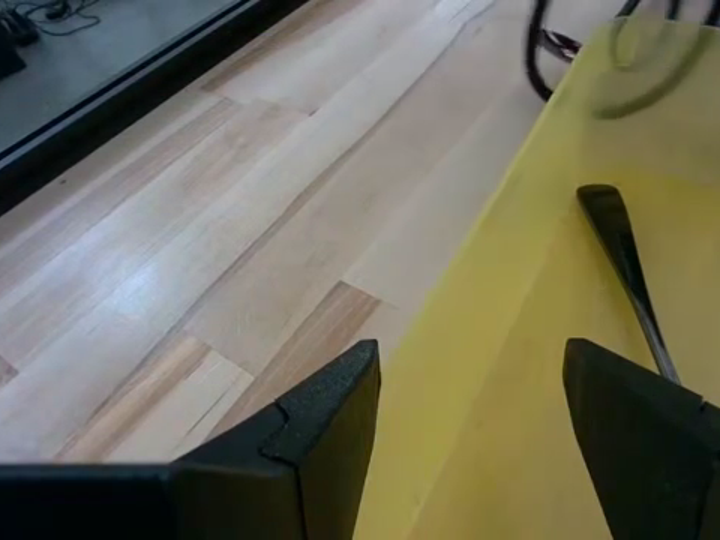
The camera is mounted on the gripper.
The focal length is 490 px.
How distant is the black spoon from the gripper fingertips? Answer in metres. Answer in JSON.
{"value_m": 0.144}
